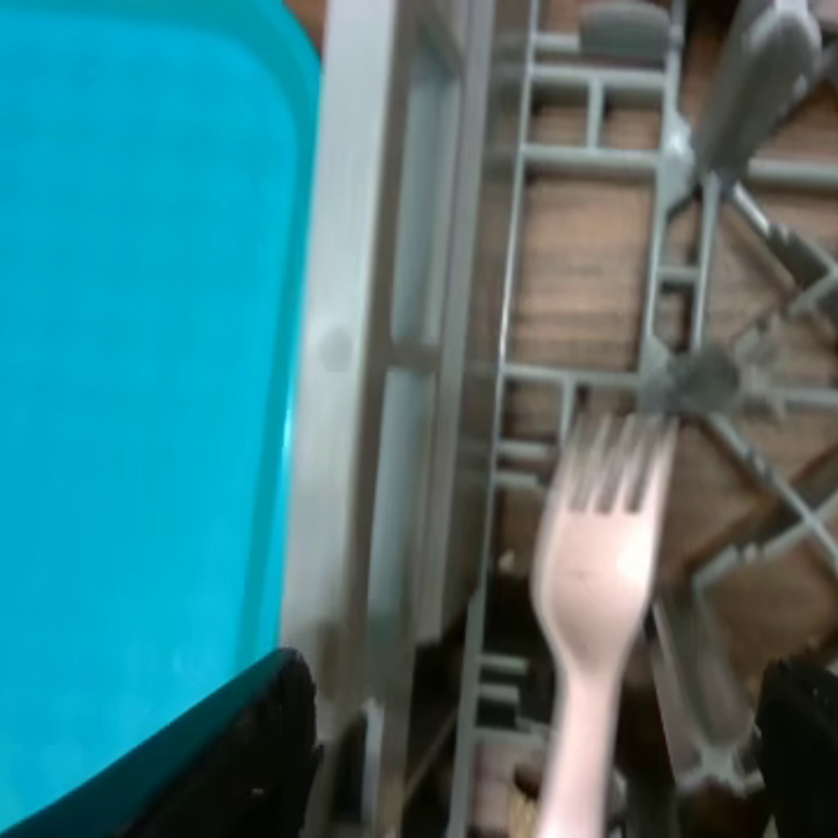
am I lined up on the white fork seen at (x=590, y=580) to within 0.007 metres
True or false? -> false
